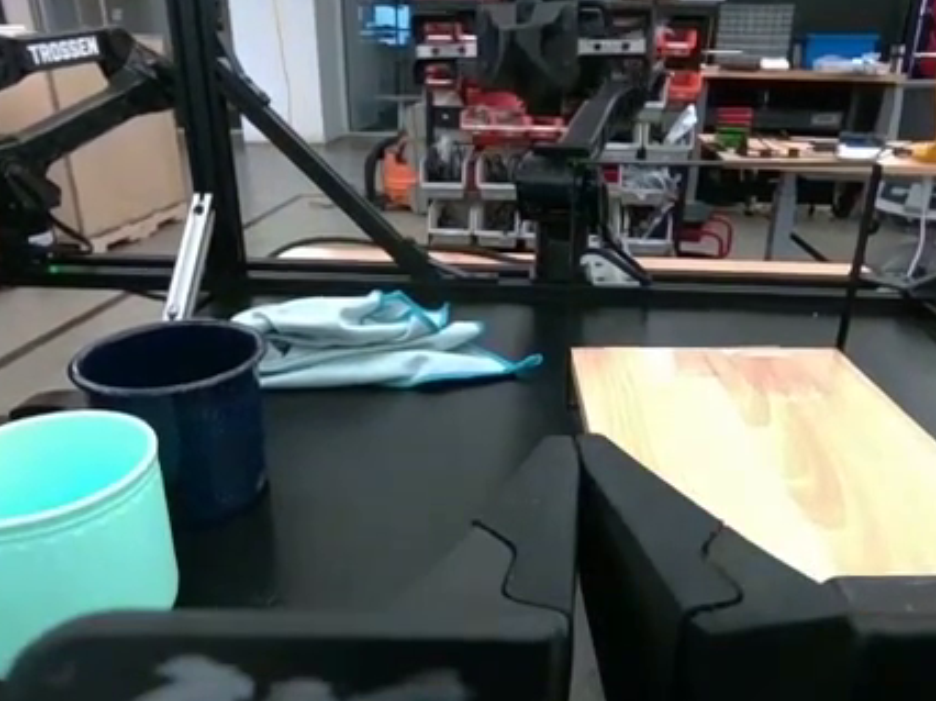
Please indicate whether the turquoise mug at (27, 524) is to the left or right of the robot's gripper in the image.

Left.

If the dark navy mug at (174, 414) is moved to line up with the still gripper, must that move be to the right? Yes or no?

Yes.

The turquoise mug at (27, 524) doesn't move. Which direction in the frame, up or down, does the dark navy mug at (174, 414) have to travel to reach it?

Down.

